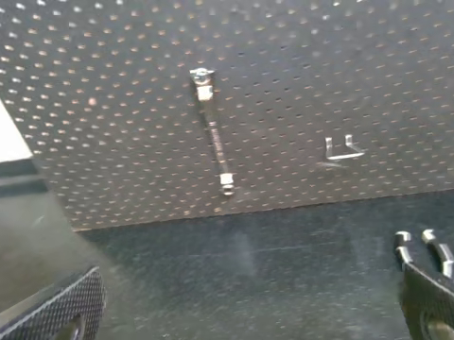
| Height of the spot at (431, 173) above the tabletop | 3.3 centimetres |
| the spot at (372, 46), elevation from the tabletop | 22.7 centimetres |
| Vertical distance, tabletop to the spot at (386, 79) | 18.5 centimetres |
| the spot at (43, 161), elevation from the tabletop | 13.6 centimetres |
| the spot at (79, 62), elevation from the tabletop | 26.2 centimetres |
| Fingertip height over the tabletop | 28.9 centimetres |
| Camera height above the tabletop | 37.8 centimetres |
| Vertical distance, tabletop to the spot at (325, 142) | 10.6 centimetres |
